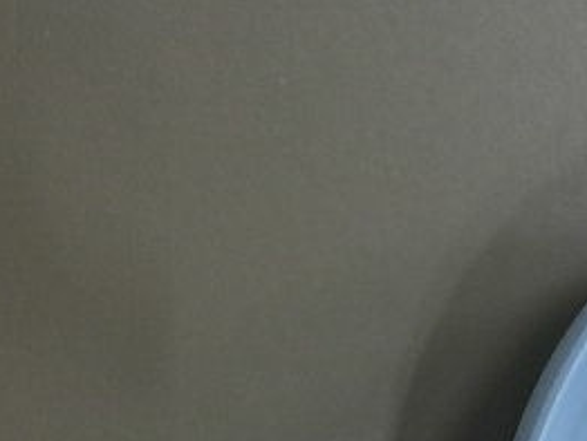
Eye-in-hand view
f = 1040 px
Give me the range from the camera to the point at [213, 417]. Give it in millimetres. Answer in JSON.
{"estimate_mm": 227}

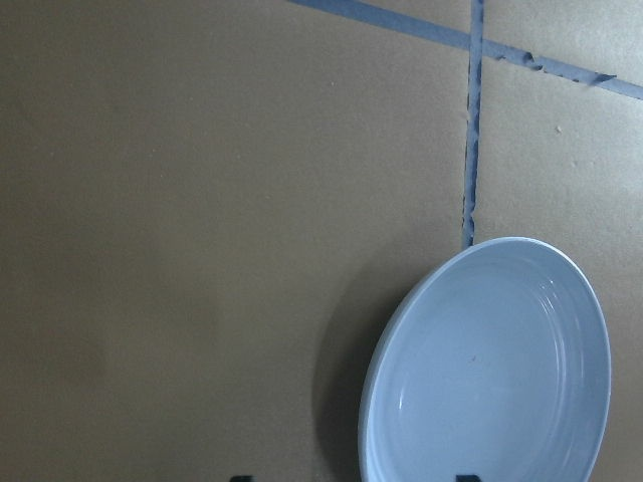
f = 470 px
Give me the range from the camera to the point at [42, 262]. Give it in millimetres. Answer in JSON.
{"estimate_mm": 184}

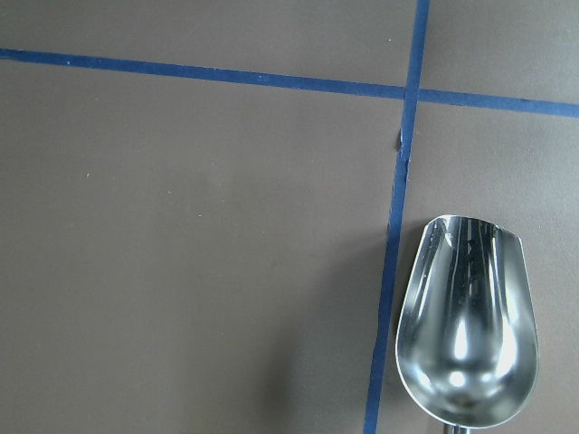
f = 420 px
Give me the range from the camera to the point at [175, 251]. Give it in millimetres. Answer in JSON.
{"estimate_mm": 344}

